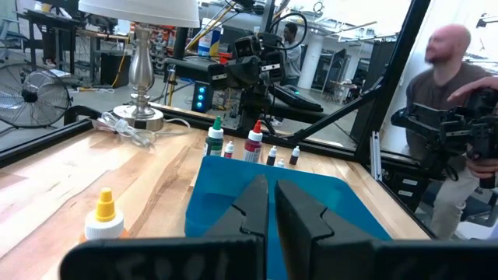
**How far are the tips of the gripper jaws from the bottle at (x=253, y=145)? Answer in a sentence.**
It measures 37.8 cm.

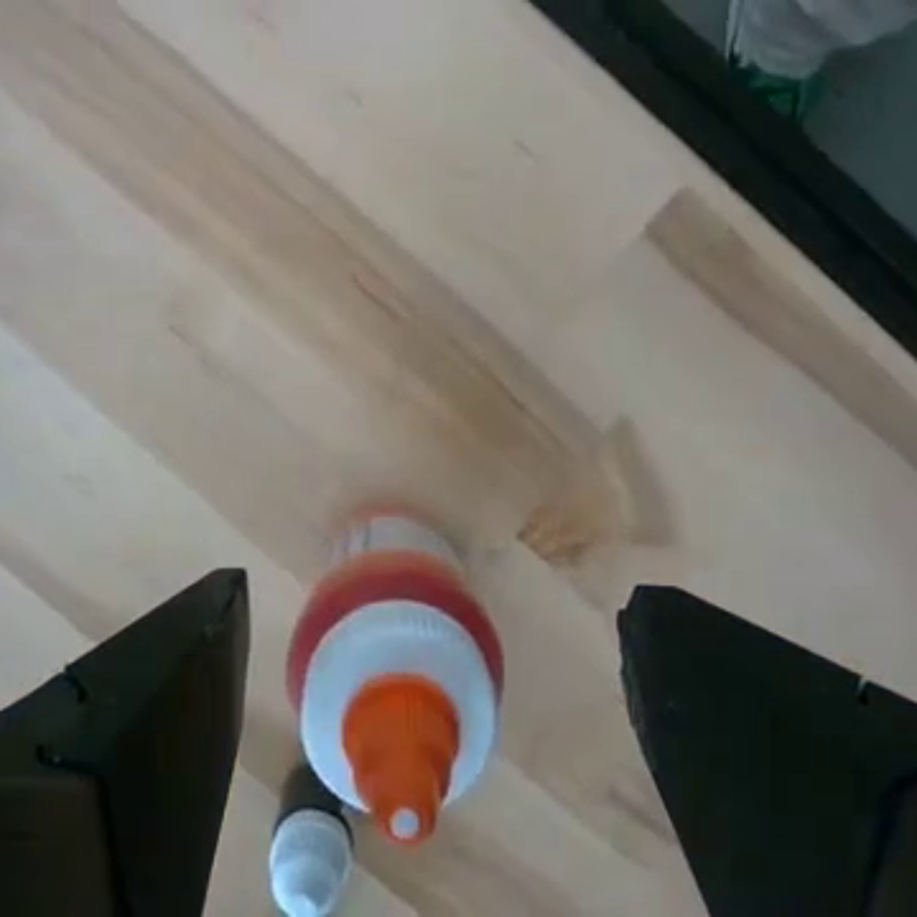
**How far are the tips of the gripper jaws from the small bottle at (x=393, y=650)? Answer in a sentence.**
It measures 0.9 cm.

